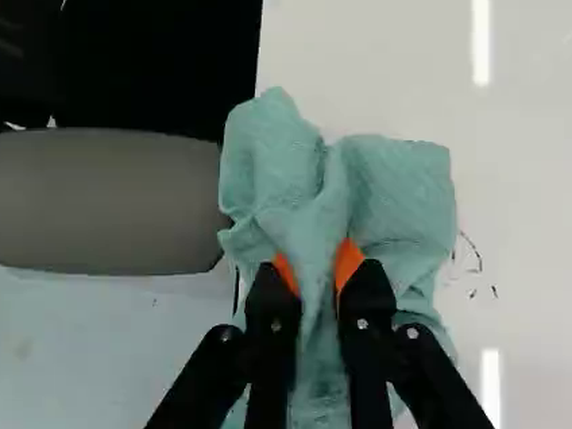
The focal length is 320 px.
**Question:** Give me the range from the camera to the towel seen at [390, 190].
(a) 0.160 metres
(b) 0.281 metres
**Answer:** (a) 0.160 metres

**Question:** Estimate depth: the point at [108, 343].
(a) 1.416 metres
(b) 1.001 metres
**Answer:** (b) 1.001 metres

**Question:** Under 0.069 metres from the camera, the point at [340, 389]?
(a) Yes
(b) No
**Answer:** (b) No

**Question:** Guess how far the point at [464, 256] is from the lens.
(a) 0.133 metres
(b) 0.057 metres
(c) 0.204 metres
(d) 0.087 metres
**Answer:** (c) 0.204 metres

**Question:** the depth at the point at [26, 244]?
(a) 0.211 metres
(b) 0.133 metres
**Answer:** (a) 0.211 metres

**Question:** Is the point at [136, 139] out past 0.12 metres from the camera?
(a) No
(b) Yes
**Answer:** (b) Yes

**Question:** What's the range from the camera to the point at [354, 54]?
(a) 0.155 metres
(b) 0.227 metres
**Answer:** (b) 0.227 metres

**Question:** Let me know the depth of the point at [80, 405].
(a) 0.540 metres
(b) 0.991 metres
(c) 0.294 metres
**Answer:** (b) 0.991 metres

